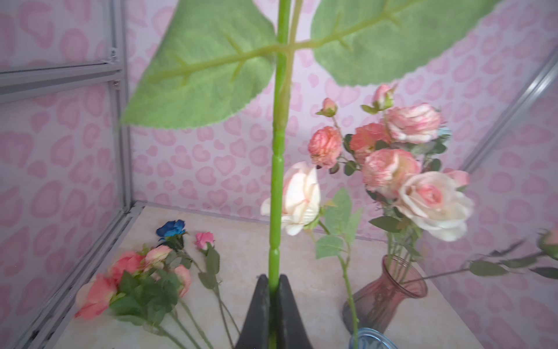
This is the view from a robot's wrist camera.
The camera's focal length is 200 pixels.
The dark blue rose stays put; if you carried the pink rosebud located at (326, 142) there, would you move it right or left across the image?

left

The dark blue rose stays where it is. Does the vase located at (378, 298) need to be moved left or right to reach it?

left

When the dark blue rose is moved over to the pink rosebud, does it end up farther from the camera or closer to it?

closer

From the dark blue rose, which vertical direction in the image leads to the pink rosebud? Say up or down.

up

is a 1 in opening between the fingers wide enough for the pink rosebud? True or false?

false

Ignoring horizontal offset, is the vase down or up from the pink rosebud in the frame?

down

